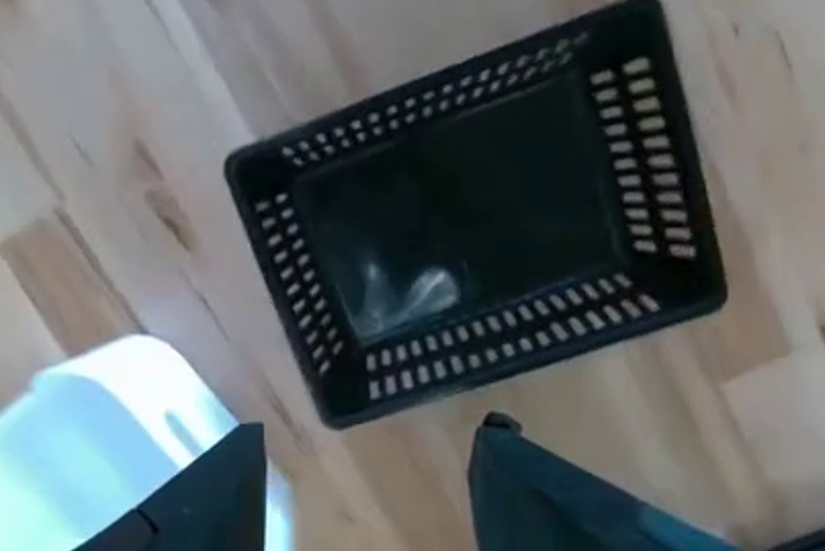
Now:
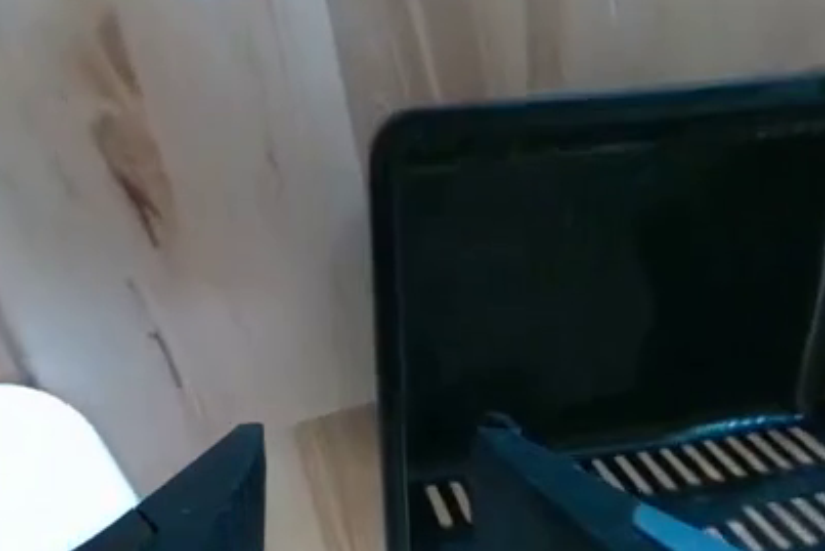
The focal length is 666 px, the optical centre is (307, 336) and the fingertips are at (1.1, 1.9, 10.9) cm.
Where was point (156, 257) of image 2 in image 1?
[190, 255]
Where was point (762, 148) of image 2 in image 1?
[508, 104]
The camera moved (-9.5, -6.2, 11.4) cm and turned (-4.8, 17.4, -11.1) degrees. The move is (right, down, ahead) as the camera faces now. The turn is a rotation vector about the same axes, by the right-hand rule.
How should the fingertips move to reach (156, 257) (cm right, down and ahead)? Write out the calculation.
Match in image 1: (190, 255)
Lens distortion: small
Corrected for the turn = (190, 255) rotated by (4.8, -17.4, 11.1) degrees = (-13, 141)
Shift in x = -13 - 156 = -169 px
Pixels from centre = -13 - 307 = -320 px
Depth = (focal length * move right - pixels from centre * move ahead) / shift = (666 * (-9.5) - (-320) * 11.4) / (-169) = (-6327 - (-3648)) / (-169) = -2679 / (-169) = 15.9 cm
Right of the camera = (x - centre x) * depth / focal length = (156 - 307) * 15.9 / 666 = -3.6 cm
Down from the camera = (y - centre y) * depth / focal length = (257 - 336) * 15.9 / 666 = -1.9 cm
From the fingertips = (right, down, depth) - fingertips = (-3.6, -1.9, 15.9) - (1.1, 1.9, 10.9) = (-4.7, -3.8, 5.0) cm
Between the fingers? no
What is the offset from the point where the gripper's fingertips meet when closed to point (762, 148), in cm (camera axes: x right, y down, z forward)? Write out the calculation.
Match in image 1: (508, 104)
Lens distortion: small
Corrected for the turn = (508, 104) rotated by (4.8, -17.4, 11.1) degrees = (349, 77)
Shift in x = 349 - 762 = -413 px
Pixels from centre = 349 - 307 = 42 px
Depth = (focal length * move right - pixels from centre * move ahead) / shift = (666 * (-9.5) - 42 * 11.4) / (-413) = (-6327 - 478.8) / (-413) = -6805.8 / (-413) = 16.5 cm
Right of the camera = (x - centre x) * depth / focal length = (762 - 307) * 16.5 / 666 = 11.3 cm
Down from the camera = (y - centre y) * depth / focal length = (148 - 336) * 16.5 / 666 = -4.7 cm
From the fingertips = (right, down, depth) - fingertips = (11.3, -4.7, 16.5) - (1.1, 1.9, 10.9) = (10.2, -6.6, 5.6) cm
Between the fingers? no
